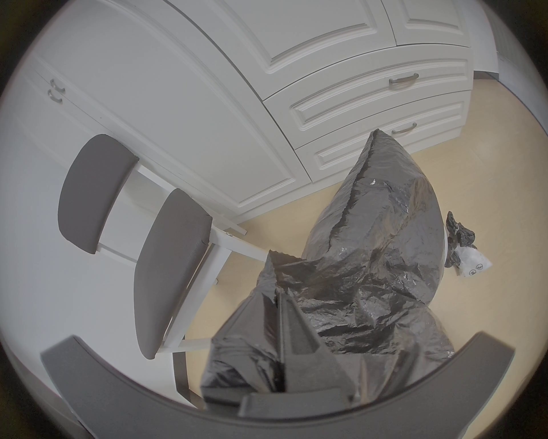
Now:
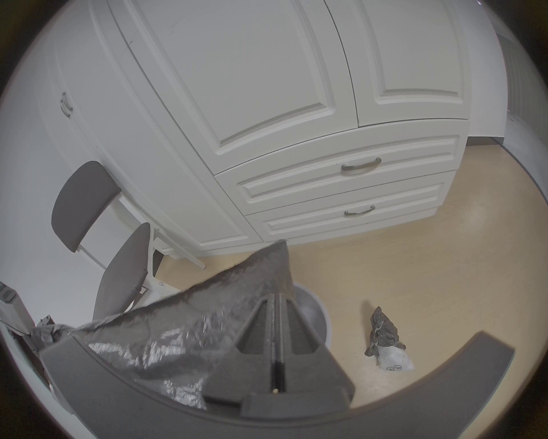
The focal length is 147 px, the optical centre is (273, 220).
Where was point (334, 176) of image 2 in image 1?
[383, 90]
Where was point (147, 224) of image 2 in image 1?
[179, 189]
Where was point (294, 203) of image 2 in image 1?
[347, 124]
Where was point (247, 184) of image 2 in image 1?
[301, 107]
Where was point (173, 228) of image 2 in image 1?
[206, 193]
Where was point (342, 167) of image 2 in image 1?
[390, 81]
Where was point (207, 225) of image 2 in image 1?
[249, 175]
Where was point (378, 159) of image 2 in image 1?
[416, 74]
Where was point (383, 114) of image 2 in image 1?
[412, 37]
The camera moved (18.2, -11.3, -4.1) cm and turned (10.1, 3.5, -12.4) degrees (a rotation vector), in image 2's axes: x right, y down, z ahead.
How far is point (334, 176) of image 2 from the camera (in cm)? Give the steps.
In image 1: (383, 90)
Lens distortion: too large to triangulate
Depth by eye ≈ 38.0 cm
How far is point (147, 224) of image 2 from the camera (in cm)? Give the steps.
In image 1: (179, 189)
Lens distortion: too large to triangulate
Depth by eye ≈ 48.2 cm
